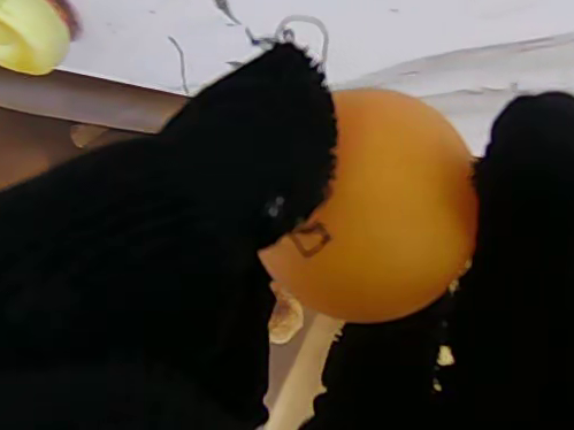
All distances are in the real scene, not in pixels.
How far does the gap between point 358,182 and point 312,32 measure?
252mm

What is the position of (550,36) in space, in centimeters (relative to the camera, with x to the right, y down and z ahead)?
(11.8, -8.0, 28.2)

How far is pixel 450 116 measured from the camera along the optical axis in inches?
14.66

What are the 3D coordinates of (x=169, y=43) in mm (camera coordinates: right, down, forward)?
(-77, -113, 411)

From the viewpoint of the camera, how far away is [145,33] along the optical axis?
409mm

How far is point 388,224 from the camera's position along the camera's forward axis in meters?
0.110

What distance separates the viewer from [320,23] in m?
0.332

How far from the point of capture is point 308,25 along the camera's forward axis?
1.108ft

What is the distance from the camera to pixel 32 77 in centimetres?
67.3

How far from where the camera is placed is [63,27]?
0.406 m

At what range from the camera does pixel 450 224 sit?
0.113 m

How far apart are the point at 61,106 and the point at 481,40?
477mm

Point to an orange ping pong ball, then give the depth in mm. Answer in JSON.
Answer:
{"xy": [379, 205], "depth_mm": 109}

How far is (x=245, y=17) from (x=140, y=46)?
0.355ft
